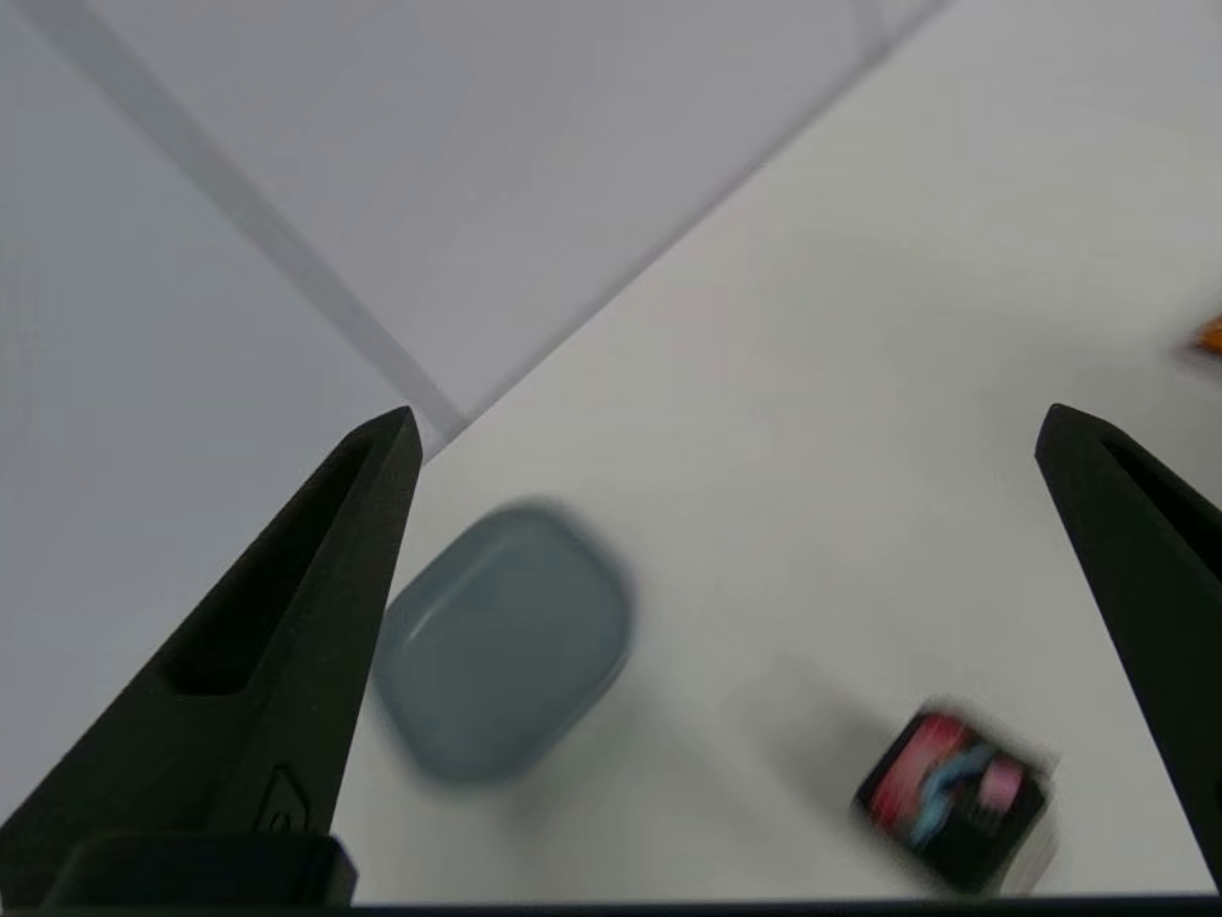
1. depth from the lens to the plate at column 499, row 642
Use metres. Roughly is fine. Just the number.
0.43
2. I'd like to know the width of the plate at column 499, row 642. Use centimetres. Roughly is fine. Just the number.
14
